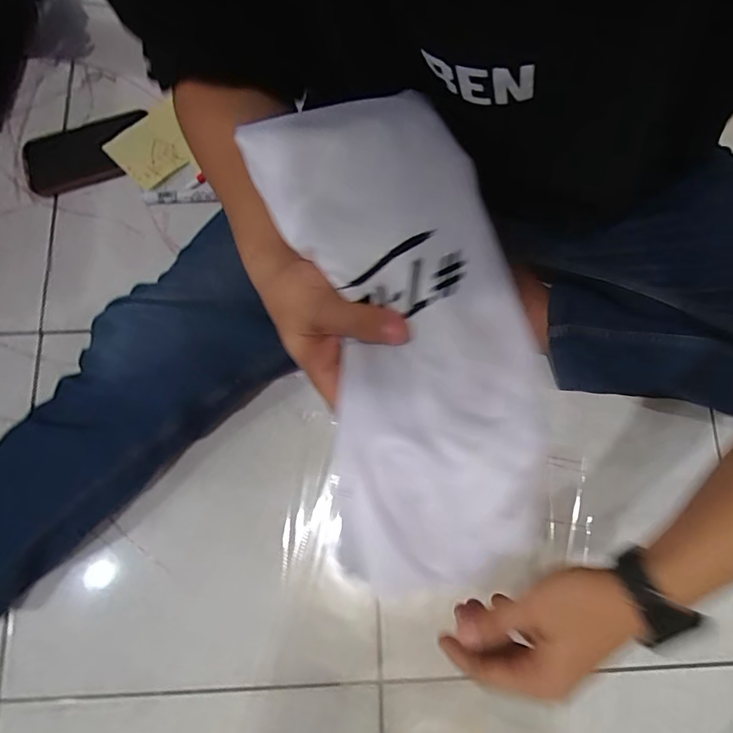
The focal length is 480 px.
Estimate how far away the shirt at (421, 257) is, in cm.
27.8
